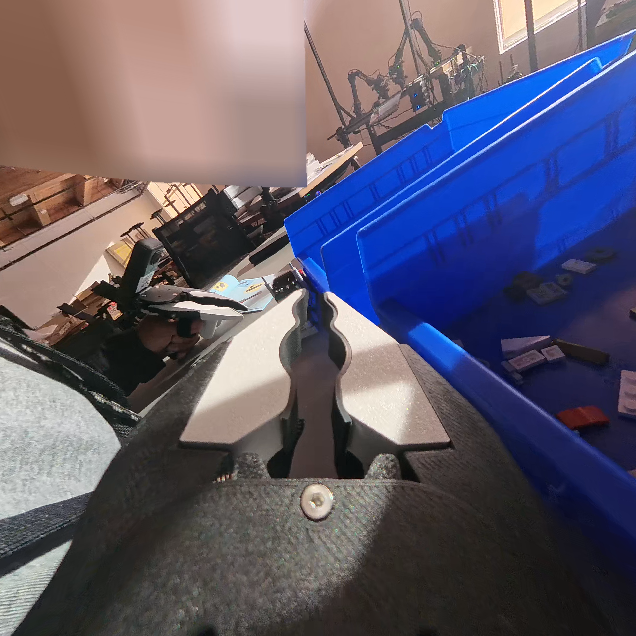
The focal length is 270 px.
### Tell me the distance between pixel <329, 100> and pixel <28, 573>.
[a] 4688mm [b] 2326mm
[a] 4688mm

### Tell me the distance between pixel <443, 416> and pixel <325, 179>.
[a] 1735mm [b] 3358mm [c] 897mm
[a] 1735mm

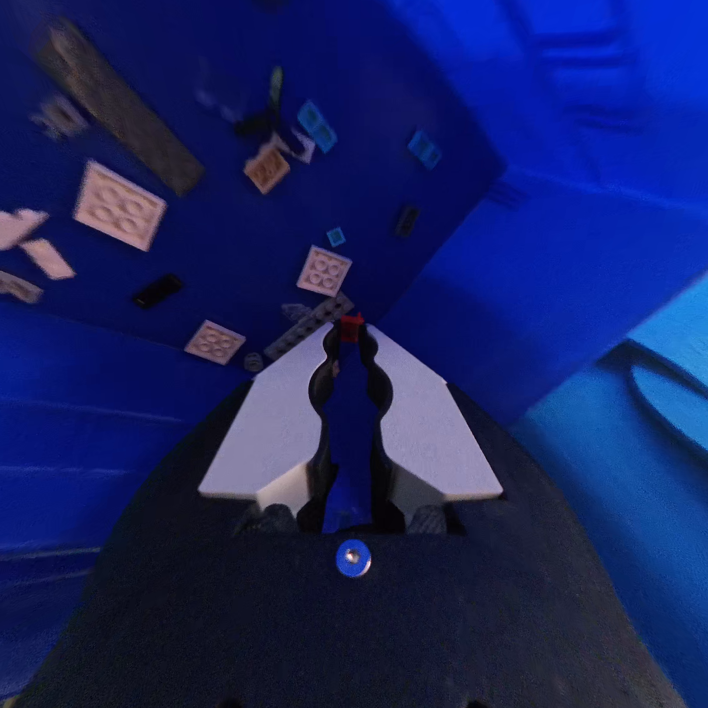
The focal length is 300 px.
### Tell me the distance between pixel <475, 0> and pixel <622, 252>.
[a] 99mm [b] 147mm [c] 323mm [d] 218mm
[a] 99mm

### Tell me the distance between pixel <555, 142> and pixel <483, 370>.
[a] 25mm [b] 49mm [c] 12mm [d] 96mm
[d] 96mm

